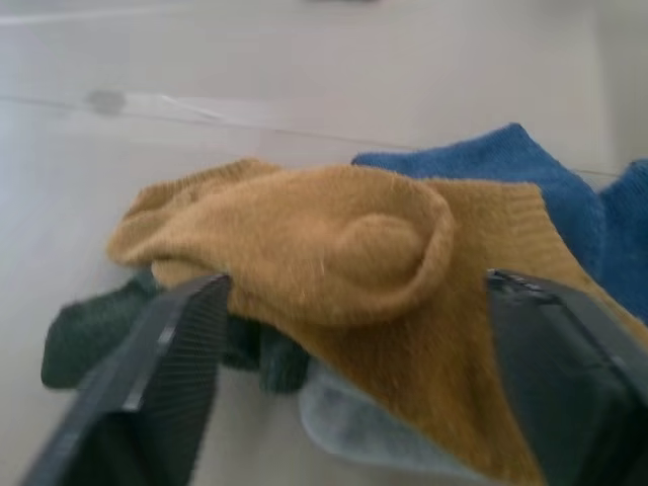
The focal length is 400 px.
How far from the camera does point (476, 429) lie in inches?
3.80

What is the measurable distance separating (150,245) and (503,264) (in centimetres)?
13.1

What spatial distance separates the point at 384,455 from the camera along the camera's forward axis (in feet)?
0.42

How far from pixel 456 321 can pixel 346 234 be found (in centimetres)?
4.0

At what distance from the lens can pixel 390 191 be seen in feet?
0.45

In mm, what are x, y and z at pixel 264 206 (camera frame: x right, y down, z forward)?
(-20, -14, 152)

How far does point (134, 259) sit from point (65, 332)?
37mm

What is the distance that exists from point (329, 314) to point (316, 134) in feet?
0.58

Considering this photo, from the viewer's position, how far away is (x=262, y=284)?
0.379 feet

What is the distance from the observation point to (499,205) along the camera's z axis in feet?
0.43

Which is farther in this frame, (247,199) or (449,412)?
(247,199)

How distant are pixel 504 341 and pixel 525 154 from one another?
11.9 cm

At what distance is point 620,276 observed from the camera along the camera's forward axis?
13.9cm

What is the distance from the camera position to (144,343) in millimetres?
67

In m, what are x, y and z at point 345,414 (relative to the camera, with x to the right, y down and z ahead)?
(0.009, 0.057, 0.132)

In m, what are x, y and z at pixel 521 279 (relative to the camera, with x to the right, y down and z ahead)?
(0.045, 0.008, 0.088)

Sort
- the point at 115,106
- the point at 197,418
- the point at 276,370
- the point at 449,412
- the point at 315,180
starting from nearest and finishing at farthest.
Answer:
the point at 197,418
the point at 449,412
the point at 276,370
the point at 315,180
the point at 115,106

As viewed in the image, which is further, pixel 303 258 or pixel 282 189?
pixel 282 189

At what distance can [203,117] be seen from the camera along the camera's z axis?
0.29m

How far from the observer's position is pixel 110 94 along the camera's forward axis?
329mm

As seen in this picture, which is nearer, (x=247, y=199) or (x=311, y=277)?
(x=311, y=277)

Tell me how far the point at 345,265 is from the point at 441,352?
0.113 feet

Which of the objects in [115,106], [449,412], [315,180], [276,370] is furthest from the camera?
[115,106]
